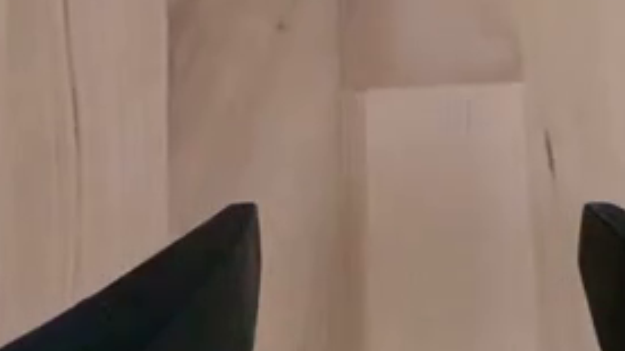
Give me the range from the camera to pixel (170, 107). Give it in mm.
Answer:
Around 196 mm.
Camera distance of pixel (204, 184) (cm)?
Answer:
Around 19.4 cm.
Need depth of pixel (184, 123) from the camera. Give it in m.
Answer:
Around 0.195 m.
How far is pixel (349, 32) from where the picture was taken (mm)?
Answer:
Around 189 mm.
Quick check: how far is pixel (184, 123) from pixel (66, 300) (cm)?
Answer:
Around 5.5 cm.
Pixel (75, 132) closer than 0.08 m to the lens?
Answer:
No.
